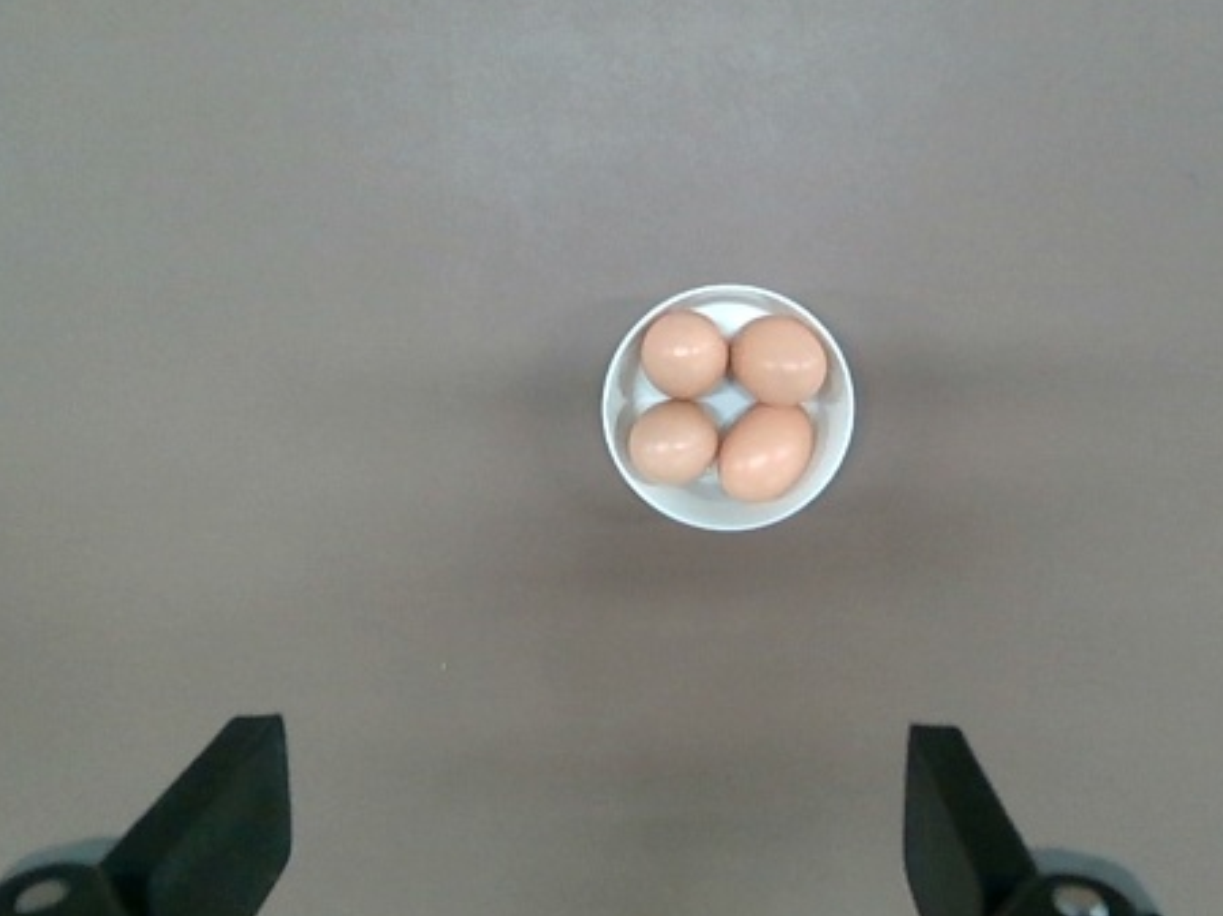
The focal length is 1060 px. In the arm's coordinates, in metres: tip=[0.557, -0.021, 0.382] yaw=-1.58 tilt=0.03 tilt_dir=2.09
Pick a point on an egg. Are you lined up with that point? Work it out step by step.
Egg: pixel (683, 357)
Where the gripper would land: (664, 395)
Gap right in the picture ≈ 0.009 m
Gap up in the picture ≈ 0.019 m
Picture right, in the arm's axes = (cos(yaw), sin(yaw)) = (cos(-1.58), sin(-1.58)) = (-0.009, -1.000)
Picture up, in the arm's axes = (-sin(yaw), cos(yaw)) = (1.000, -0.009)
Move = gap right × picture right + gap up × picture up = 0.009 × (-0.009, -1.000) + 0.019 × (1.000, -0.009) = (0.019, -0.009) m
Target = tip + move = (0.557, -0.021) + (0.019, -0.009) = (0.576, -0.030) m
Length of the move = √(0.019² + (-0.009)²) = 0.021 m
Lined up (within 0.02 m)? 0.021 ≥ 0.02, so no
